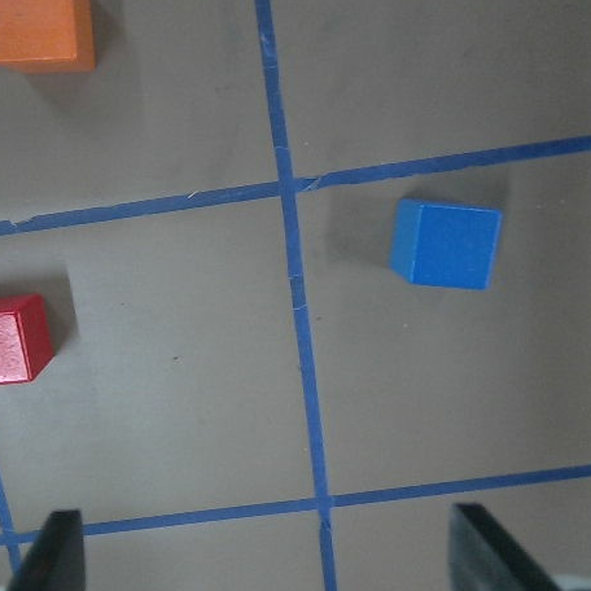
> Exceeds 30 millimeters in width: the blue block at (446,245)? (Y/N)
Y
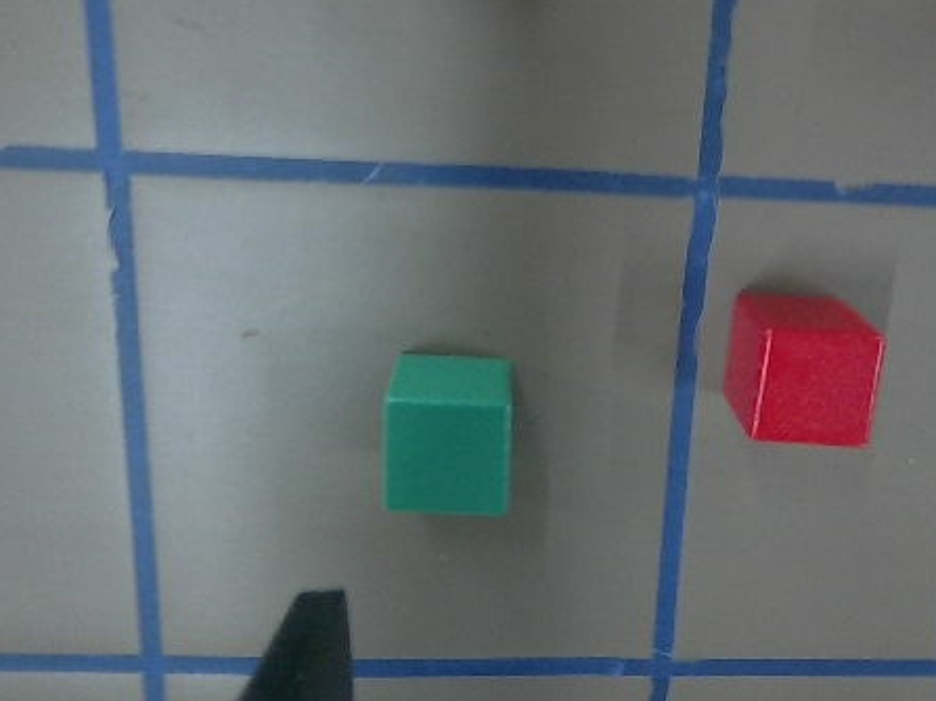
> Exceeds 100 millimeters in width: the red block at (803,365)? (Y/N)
N
